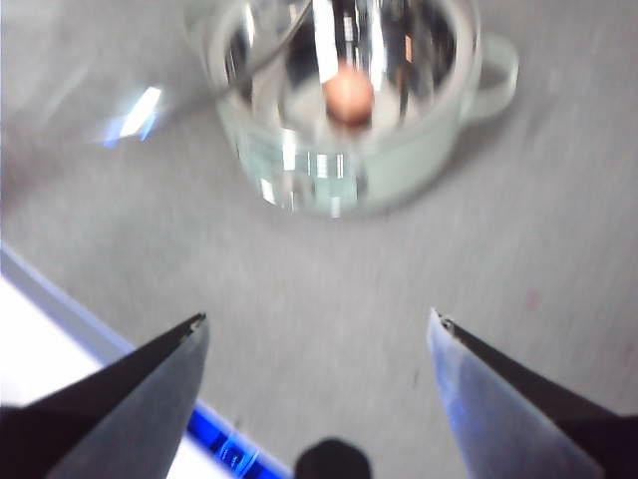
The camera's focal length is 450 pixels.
[request] Give the depth of the egg at (x=348, y=95) relative to the camera.
[reply] approx. 46.7 centimetres
[request] Give the depth of the pot at (x=399, y=150) relative to the camera.
[reply] approx. 35.6 centimetres
[request] Give the depth of the bare grey desk at (x=329, y=289) relative to the camera.
[reply] approx. 43.7 centimetres
